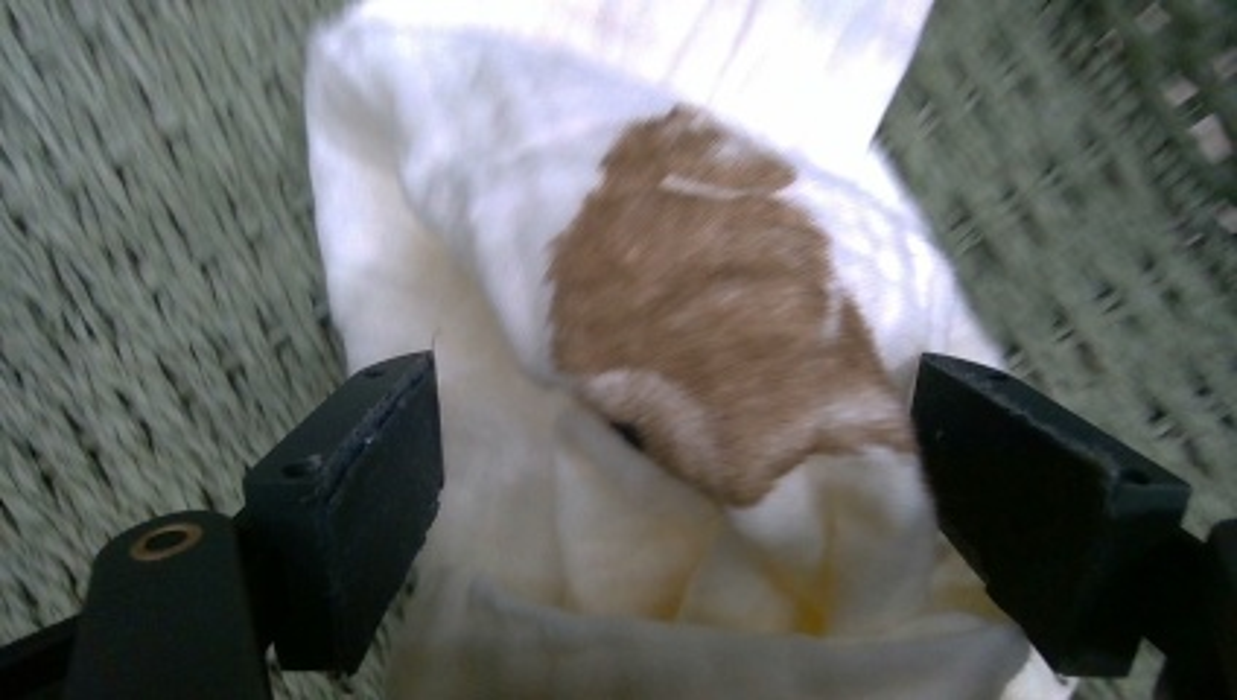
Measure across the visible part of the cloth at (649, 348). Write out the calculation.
True span ≈ 12.0 cm
Opposite edges: (348, 348), (990, 348)
Span in the image = 990 - 348 = 642 px
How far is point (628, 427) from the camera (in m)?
0.099
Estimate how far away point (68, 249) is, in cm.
12.4
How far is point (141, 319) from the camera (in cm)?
12.4
